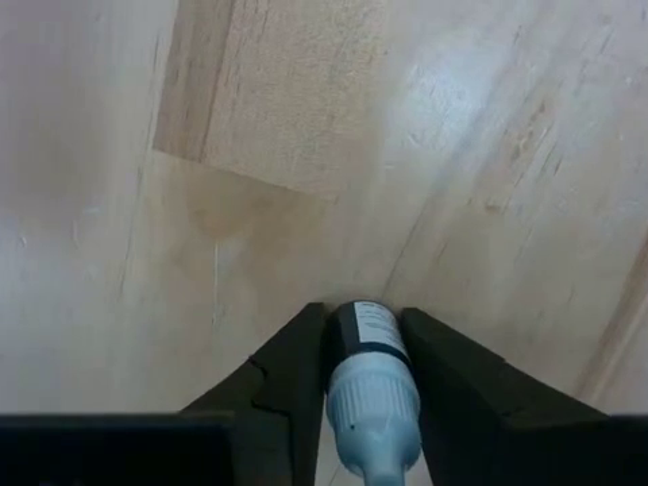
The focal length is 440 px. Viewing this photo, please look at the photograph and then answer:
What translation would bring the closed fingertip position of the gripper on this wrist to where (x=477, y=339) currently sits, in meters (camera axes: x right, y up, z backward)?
(0.029, -0.004, 0.000)

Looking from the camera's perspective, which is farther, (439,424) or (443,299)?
(443,299)

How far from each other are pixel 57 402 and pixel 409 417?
0.099 meters

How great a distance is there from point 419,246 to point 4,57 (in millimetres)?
100

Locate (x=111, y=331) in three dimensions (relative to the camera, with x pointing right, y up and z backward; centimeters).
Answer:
(-5.5, -2.3, -11.1)

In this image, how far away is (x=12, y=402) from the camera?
0.389 ft

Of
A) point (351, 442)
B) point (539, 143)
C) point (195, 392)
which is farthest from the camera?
point (195, 392)

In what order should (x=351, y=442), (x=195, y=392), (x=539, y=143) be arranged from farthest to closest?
1. (x=195, y=392)
2. (x=539, y=143)
3. (x=351, y=442)

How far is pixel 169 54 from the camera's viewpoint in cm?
9.2

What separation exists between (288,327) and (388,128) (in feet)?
0.157

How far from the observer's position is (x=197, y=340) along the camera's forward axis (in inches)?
4.40

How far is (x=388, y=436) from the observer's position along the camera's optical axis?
71 millimetres

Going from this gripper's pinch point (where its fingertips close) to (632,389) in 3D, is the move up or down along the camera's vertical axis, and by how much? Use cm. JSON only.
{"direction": "down", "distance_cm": 1.8}

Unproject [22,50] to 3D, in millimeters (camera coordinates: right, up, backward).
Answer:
(-64, 41, -92)

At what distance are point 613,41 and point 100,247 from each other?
12.2cm

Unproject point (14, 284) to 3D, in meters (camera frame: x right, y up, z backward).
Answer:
(-0.077, -0.010, -0.108)

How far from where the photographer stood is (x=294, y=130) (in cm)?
9.6

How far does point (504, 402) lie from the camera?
6.1 centimetres

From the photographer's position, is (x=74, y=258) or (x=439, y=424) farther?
(x=74, y=258)

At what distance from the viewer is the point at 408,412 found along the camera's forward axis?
0.247 feet

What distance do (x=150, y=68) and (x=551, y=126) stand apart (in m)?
0.087

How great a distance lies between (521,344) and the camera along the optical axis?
0.110 meters

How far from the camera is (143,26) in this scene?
0.090 metres

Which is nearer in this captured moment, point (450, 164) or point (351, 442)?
point (351, 442)

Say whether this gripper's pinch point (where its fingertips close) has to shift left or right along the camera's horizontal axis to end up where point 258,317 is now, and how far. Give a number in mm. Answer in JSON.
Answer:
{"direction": "left", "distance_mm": 26}

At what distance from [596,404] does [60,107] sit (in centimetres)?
15.1

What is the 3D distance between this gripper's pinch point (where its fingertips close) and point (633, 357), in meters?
0.070
